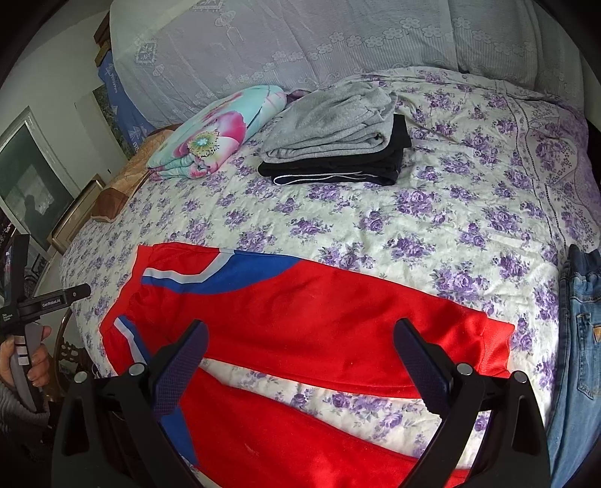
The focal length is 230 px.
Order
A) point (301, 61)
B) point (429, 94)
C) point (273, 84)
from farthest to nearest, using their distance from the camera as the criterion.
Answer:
point (273, 84) > point (301, 61) > point (429, 94)

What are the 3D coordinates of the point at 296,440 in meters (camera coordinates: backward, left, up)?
(-0.176, 0.006, -0.183)

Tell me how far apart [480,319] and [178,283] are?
17.62 inches

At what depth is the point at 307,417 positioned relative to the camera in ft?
0.635

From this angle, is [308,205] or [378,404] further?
[308,205]

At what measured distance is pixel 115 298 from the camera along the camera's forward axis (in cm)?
39.2

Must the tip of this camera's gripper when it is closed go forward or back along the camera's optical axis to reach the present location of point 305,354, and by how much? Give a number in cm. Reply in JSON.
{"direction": "forward", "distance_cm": 11.5}

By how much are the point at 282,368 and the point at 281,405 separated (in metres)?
0.044

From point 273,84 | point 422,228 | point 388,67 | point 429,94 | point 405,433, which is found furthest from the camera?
point 273,84

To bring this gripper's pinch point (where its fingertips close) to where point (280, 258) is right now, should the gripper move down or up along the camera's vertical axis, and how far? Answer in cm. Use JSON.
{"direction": "up", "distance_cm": 3.2}

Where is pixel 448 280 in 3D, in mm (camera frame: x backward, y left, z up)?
(-249, -184, -30)

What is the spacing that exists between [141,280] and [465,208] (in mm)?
607

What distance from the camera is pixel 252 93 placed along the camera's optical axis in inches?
25.16

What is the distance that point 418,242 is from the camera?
0.957 ft

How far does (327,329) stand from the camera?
10.23 inches

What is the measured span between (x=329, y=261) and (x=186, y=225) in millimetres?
343

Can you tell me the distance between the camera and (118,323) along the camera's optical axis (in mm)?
336

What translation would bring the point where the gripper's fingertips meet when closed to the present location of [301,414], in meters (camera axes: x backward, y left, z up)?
(-0.068, 0.002, -0.125)

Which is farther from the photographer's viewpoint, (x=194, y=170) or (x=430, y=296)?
(x=194, y=170)

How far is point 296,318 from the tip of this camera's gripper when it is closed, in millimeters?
153

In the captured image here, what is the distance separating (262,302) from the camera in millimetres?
303

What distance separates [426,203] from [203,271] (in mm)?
390

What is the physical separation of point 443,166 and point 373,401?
16.59 inches

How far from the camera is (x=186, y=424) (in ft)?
0.682

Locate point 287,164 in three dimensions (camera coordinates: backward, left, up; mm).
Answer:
(-424, 28, 176)

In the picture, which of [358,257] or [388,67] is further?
[388,67]

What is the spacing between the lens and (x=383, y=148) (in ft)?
1.104
